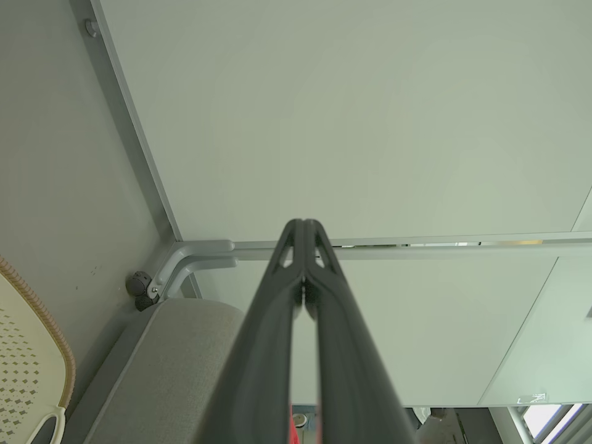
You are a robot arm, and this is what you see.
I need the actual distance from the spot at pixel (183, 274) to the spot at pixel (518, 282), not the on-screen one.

1.047 m

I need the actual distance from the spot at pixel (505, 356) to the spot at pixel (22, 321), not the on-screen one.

1.445 m

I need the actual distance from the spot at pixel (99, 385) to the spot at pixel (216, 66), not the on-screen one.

0.692 m

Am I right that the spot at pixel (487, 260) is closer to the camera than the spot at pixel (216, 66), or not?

no

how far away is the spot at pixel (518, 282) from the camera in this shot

0.938 m

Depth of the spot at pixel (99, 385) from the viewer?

0.582 m

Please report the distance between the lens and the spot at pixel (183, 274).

0.934 m

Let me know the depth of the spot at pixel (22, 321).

0.386 m

